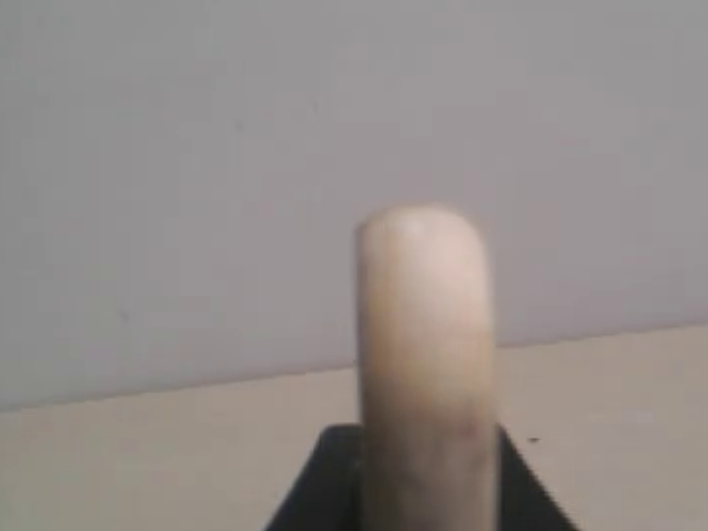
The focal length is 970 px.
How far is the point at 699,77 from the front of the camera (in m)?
0.346

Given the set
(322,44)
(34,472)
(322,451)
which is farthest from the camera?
(34,472)

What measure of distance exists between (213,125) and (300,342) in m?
0.110

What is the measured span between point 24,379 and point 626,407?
0.295 m

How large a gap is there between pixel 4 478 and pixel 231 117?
199mm

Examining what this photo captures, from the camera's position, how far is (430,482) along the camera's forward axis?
7.9 cm

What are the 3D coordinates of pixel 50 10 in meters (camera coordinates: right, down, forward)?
(-0.119, -0.100, 0.385)

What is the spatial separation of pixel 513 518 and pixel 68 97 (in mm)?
352

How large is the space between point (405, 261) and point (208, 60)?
0.321 metres

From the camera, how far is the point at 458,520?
80 millimetres

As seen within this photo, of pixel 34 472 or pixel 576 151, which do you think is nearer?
pixel 576 151

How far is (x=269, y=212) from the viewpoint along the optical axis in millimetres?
414

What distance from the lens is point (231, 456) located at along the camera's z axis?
417 mm

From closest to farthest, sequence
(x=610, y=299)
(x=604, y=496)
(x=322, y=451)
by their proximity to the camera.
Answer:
(x=322, y=451)
(x=604, y=496)
(x=610, y=299)

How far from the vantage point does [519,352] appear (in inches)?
16.47

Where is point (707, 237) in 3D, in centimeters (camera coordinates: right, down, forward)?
(13.9, -1.1, 37.9)

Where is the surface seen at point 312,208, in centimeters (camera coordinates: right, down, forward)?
(-1.7, -2.4, 40.8)

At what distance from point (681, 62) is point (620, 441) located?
139 mm

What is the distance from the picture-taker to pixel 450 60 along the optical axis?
362 millimetres

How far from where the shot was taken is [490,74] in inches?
14.22

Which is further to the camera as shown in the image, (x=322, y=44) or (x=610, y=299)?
(x=610, y=299)

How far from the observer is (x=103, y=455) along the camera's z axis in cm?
44.7

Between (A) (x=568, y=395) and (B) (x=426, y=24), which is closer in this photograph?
(B) (x=426, y=24)
